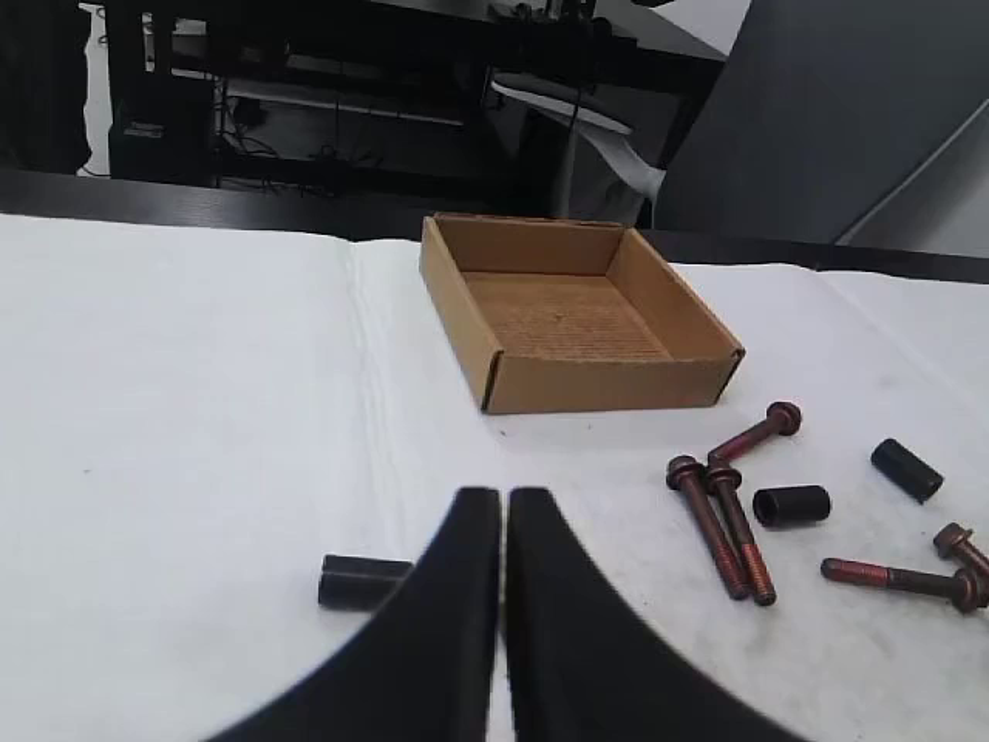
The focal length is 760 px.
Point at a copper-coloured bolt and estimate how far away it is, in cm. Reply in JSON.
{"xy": [722, 479], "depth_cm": 37.4}
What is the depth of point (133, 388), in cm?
36.1
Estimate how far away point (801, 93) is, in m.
1.07
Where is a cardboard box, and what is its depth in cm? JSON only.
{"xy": [564, 316], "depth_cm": 50.0}
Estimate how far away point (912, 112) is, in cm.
90.8
